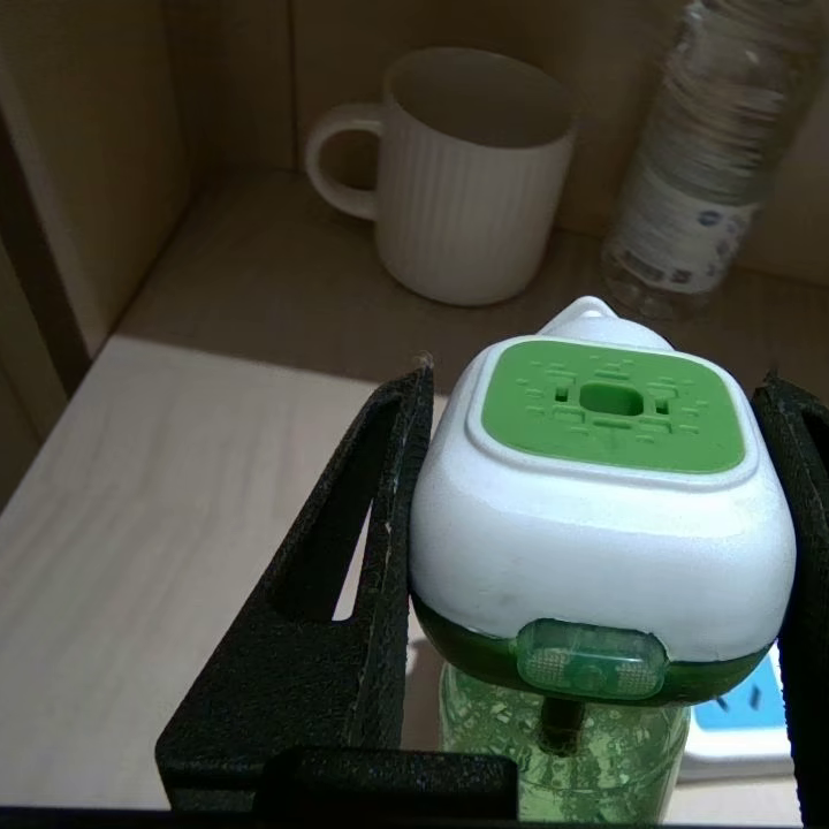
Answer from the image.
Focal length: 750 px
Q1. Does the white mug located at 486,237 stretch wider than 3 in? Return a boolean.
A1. True

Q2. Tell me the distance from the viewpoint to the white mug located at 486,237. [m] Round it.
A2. Around 0.35 m.

